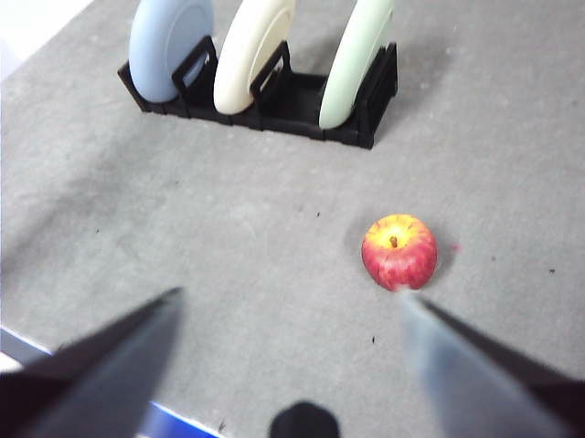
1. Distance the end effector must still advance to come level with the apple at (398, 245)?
236mm along the approach axis.
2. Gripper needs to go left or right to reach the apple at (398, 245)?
Right, as far as I can tell.
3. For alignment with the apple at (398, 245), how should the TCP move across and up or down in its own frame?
It's 94mm right and 92mm down.
